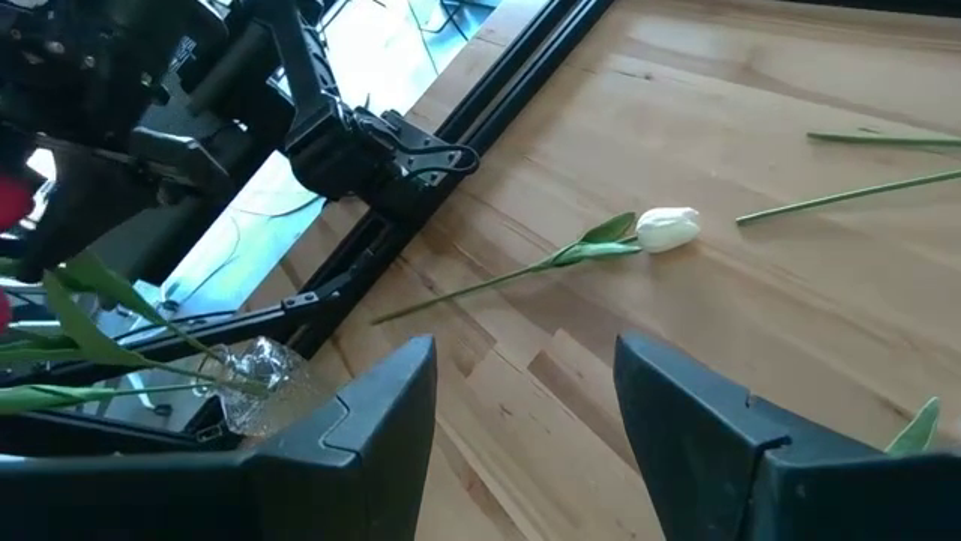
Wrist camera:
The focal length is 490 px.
- If this photo were mirrored horizontally, on which side of the gripper would the leaf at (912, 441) appear, right or left?
- Left
- Would the leaf get closer to the centre if the camera's view shifted right?
- Yes
